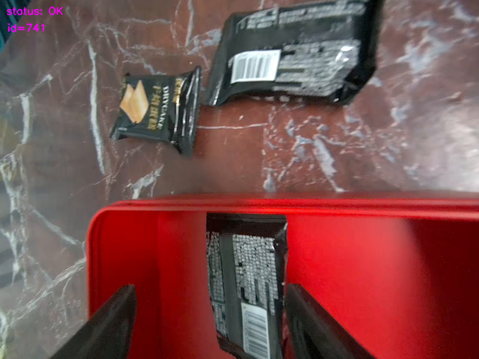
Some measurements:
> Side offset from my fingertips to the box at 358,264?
right: 2.9 inches
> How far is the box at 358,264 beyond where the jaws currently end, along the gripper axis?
about 0.4 inches
